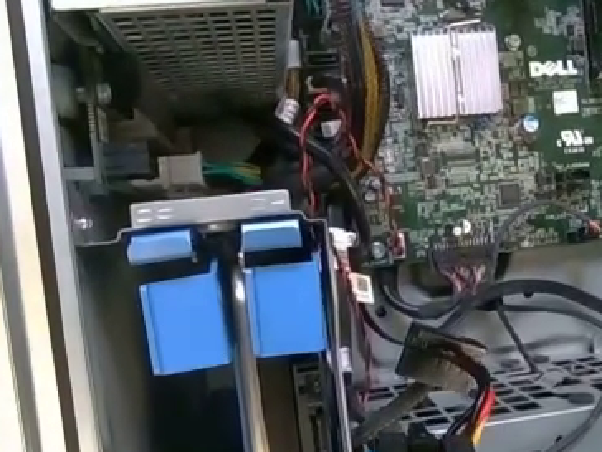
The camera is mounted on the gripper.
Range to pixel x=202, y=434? 32.8 cm
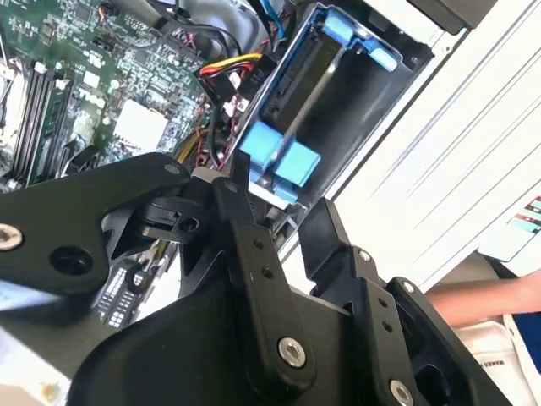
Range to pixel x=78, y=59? 31.7 cm
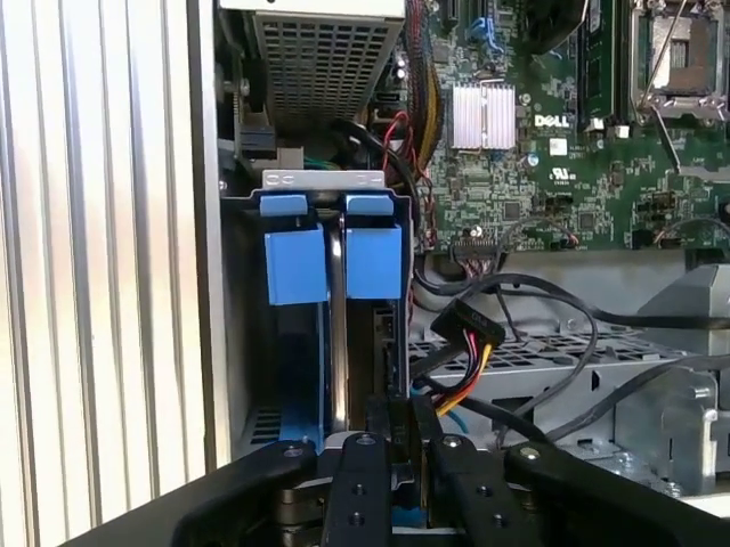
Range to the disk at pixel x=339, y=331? 17.3 cm
